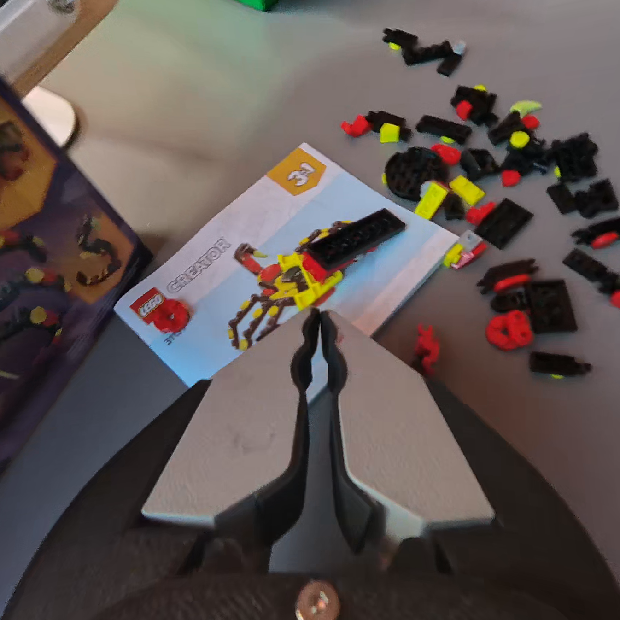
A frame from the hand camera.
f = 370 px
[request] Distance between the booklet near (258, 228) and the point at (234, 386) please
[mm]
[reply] Around 120 mm.
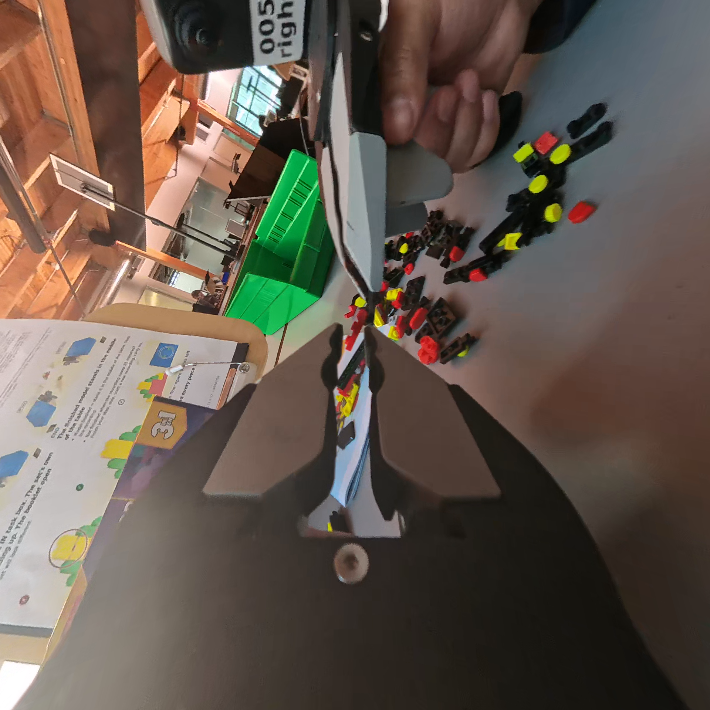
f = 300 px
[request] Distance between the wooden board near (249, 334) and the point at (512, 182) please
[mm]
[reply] Around 320 mm.
